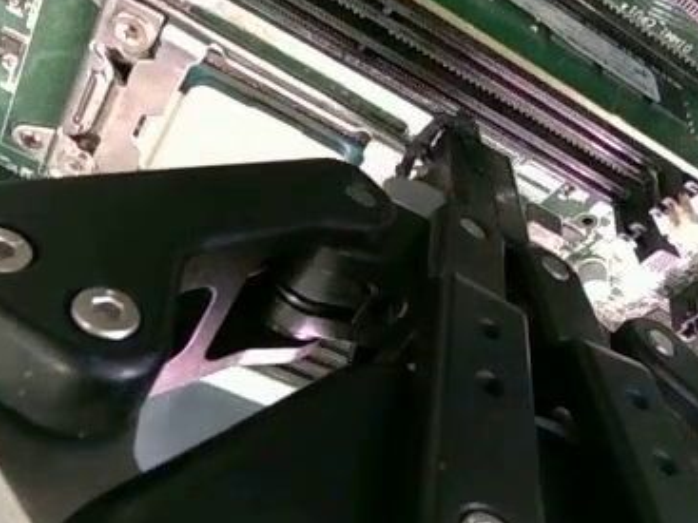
Q: What's nearer the camera in this picture, the surface at <508, 204> or the cpu at pixel <252, 134>?
(1) the surface at <508, 204>
(2) the cpu at pixel <252, 134>
A: (1)
Q: checking depth order, the surface at <461, 213> or the surface at <366, 59> nearer the camera?
(1) the surface at <366, 59>
(2) the surface at <461, 213>
A: (2)
Q: Distance of the surface at <42, 48> from the lens?
(1) 3.0 inches
(2) 4.5 inches
(3) 2.0 inches
(4) 6.8 inches
A: (4)
Q: Camera-to-surface at <246, 375> range?
(1) 10.4 inches
(2) 5.4 inches
A: (1)
Q: how far apart the cpu at pixel <252, 134> and the surface at <246, 375>
(1) 15.5 inches
(2) 8.4 inches
(3) 4.5 inches
(4) 28.8 inches
A: (3)
Q: For this image, determine the depth of the surface at <90, 348>.
(1) 1.8 inches
(2) 2.8 inches
(3) 4.3 inches
(4) 6.7 inches
A: (2)
